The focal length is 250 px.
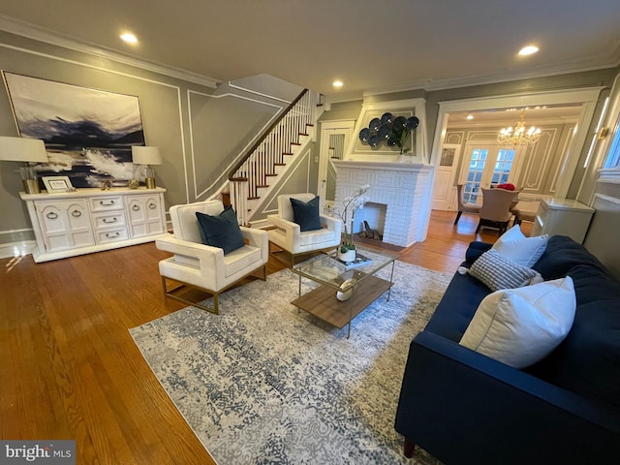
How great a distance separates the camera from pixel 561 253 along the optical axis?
5.78ft

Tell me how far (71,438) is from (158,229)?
3.14 m

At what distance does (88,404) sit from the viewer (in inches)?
53.9

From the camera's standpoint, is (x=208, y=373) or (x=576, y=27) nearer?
(x=208, y=373)

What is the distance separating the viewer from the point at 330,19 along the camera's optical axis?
2279 mm

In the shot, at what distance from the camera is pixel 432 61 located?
122 inches

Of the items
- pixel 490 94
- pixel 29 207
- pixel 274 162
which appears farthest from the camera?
pixel 274 162

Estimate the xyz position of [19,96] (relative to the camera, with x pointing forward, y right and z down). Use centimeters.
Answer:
(286, -332, -156)

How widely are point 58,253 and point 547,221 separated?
5761 millimetres

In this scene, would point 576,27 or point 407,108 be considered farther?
point 407,108

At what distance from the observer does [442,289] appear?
280 centimetres

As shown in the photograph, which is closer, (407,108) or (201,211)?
(201,211)

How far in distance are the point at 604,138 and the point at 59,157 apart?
6409mm

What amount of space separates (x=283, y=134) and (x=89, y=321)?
410cm

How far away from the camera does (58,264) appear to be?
294 centimetres

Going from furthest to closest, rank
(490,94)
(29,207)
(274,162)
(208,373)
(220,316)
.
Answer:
1. (274,162)
2. (490,94)
3. (29,207)
4. (220,316)
5. (208,373)

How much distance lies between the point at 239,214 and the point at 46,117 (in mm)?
2623

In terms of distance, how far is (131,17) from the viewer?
2449mm

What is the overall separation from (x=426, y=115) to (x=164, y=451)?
16.1ft

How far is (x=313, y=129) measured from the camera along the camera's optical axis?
17.9 feet

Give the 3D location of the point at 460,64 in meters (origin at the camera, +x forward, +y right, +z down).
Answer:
(3.16, 1.91, -2.13)

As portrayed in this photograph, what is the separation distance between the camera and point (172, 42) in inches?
116

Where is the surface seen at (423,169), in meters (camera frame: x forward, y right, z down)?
(3.96, 1.81, -1.01)
